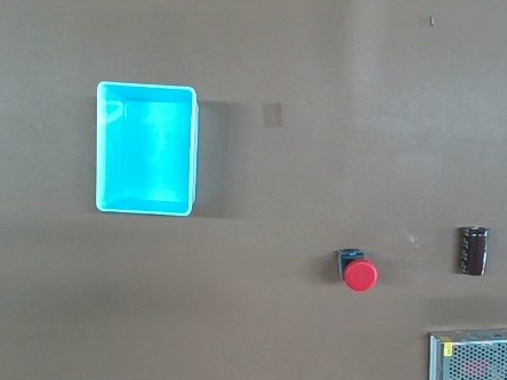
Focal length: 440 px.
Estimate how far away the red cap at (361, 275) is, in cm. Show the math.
True size ≈ 3.9 cm
Edge pixels: (344, 275), (377, 275)
Size in pixels = 377 - 344 = 33 px
Distance = focal length * true size / size in pixels = 440 * 3.9 / 33 = 52.0 cm
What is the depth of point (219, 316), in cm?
59.9
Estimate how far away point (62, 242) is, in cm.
58.0
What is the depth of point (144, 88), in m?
0.499
